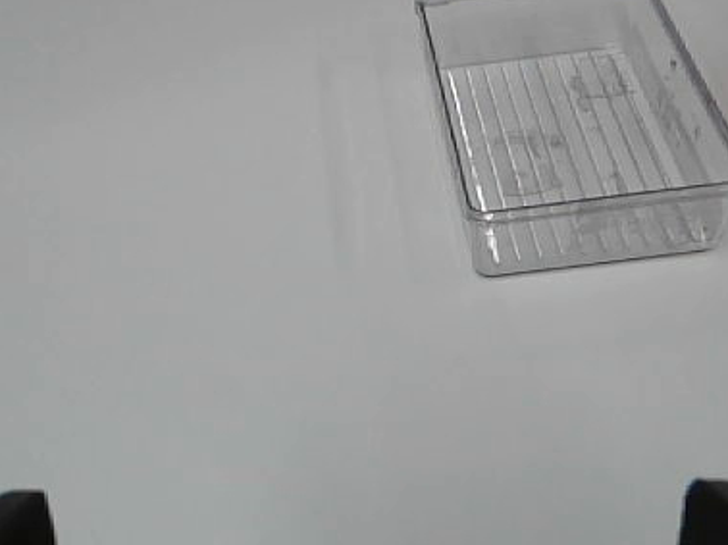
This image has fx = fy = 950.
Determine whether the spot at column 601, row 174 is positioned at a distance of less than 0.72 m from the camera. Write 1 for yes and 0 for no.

1

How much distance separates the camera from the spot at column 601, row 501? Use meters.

About 0.389 m.

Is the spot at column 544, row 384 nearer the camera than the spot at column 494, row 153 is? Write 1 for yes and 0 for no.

1

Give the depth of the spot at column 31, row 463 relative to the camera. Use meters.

Somewhere near 0.421 m.

